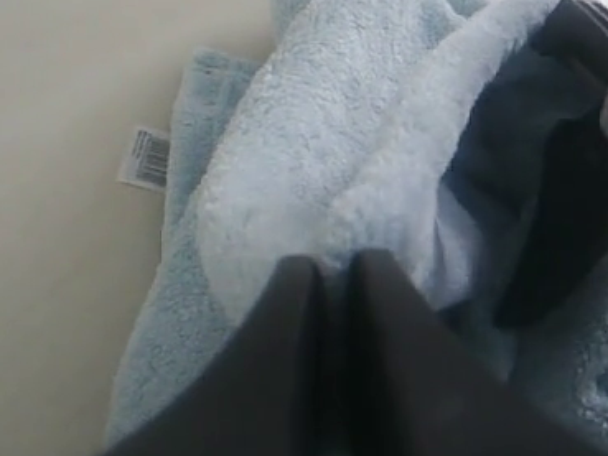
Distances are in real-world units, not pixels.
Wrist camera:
distance from the point at 88,132 to the point at 340,251?
=> about 9.1 inches
depth of the point at 51,272
=> about 12.0 inches
What's the range from the camera to the point at 84,137?
=> about 13.2 inches
Could you check which is nearer to the camera, the point at 401,307 or the point at 88,132?
=> the point at 401,307
How far back from the lens is the point at 104,99?
=> about 13.7 inches
please estimate depth for the point at 340,251
=> about 5.1 inches
Where along the depth axis is the point at 388,376, counting from the camera?
=> about 3.3 inches
How far is the point at 84,137 located from the point at 401,307?
=> about 10.3 inches
